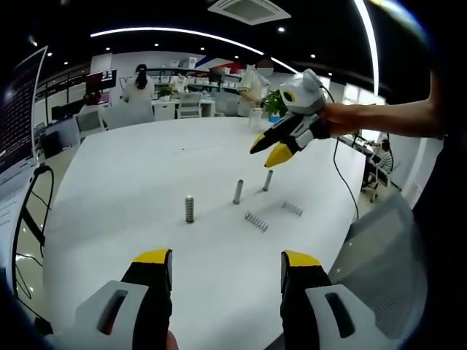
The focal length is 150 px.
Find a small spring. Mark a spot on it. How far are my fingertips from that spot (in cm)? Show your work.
Where the fingertips would meet: pixel (234, 254), depth ≈ 11.6 cm
Small spring: pixel (253, 219), depth ≈ 31.2 cm
Ahead = object depth - fingertip depth = 31.2 - 11.6 = 19.6 cm
Right of the fingertips ≈ 4.6 cm
Down from the fingertips ≈ 1.8 cm
Distance = sqrt(ahead^2 + right^2 + down^2) = sqrt(19.6^2 + 4.6^2 + 1.8^2) = 20.2 cm
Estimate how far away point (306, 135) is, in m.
0.231
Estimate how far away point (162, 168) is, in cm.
43.7
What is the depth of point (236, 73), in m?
5.104
